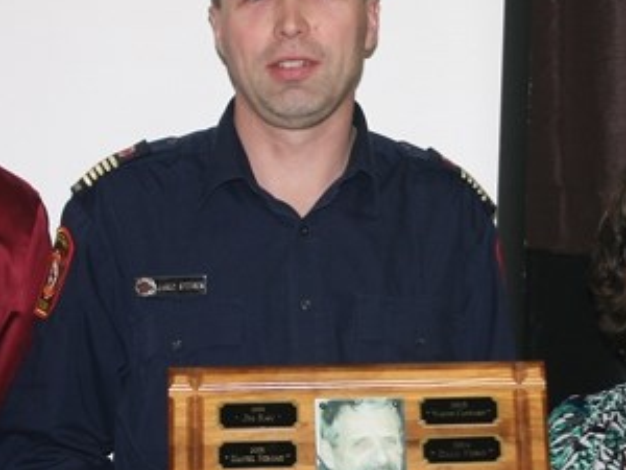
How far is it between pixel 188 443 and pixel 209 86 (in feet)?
3.82

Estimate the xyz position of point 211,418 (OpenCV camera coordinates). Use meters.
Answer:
(-0.14, 0.25, 2.01)

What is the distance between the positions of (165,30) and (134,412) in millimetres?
989

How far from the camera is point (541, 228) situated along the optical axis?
9.58ft

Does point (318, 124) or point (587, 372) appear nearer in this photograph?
point (318, 124)

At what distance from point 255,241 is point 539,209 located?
782 mm

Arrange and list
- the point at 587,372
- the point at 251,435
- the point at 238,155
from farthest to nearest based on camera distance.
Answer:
the point at 587,372 → the point at 238,155 → the point at 251,435

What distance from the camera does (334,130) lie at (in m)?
2.39

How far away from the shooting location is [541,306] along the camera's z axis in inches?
115

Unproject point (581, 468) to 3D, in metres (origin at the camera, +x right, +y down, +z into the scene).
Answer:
(0.38, 0.33, 2.09)

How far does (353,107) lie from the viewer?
8.06 feet

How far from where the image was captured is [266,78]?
230 cm

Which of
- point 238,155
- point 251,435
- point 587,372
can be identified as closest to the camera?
point 251,435

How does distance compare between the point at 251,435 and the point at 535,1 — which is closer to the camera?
the point at 251,435

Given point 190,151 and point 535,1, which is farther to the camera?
point 535,1

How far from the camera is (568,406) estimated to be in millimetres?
2241

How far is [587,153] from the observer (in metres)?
2.91

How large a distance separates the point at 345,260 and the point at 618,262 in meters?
0.43

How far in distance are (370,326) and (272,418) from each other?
35cm

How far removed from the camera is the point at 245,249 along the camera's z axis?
7.70 feet

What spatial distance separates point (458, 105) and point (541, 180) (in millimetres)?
235

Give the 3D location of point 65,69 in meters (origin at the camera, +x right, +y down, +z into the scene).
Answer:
(-0.49, -0.32, 3.02)

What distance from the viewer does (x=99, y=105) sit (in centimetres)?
301
